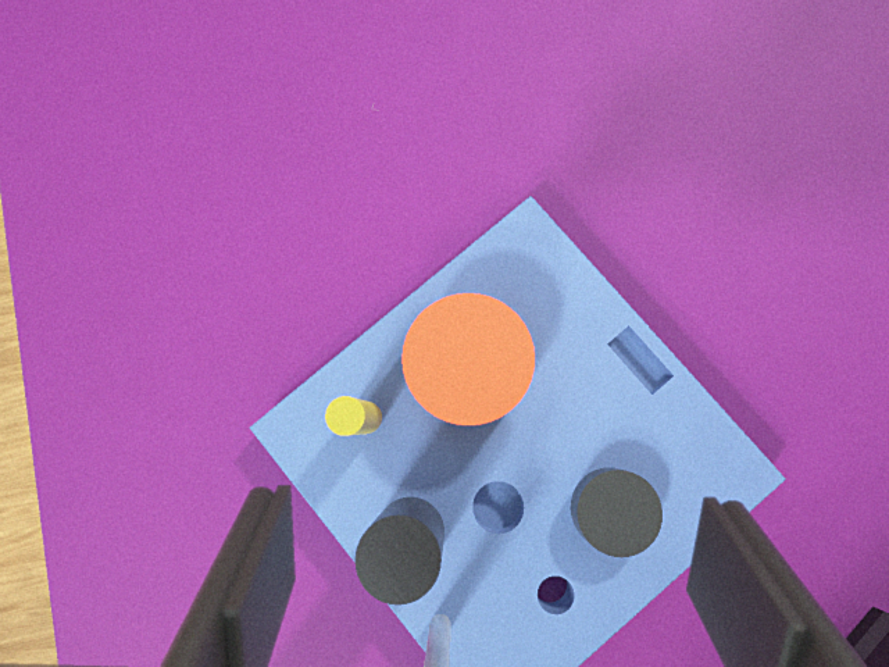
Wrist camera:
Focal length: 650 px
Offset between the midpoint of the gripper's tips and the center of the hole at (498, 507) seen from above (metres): 0.013
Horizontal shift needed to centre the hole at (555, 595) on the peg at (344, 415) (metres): 0.087
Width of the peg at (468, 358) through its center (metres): 0.041
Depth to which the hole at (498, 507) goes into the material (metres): 0.010
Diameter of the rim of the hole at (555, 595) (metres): 0.012
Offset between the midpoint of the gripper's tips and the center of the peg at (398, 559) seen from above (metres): 0.028
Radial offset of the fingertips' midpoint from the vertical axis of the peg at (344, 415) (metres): 0.042
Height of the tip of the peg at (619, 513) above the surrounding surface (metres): 0.012
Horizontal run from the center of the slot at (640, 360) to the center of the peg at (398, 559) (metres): 0.099
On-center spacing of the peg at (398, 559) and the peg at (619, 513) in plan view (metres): 0.068
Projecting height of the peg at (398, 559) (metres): 0.045
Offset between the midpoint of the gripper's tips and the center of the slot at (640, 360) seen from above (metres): 0.070
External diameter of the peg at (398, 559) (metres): 0.023
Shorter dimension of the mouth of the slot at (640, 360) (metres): 0.010
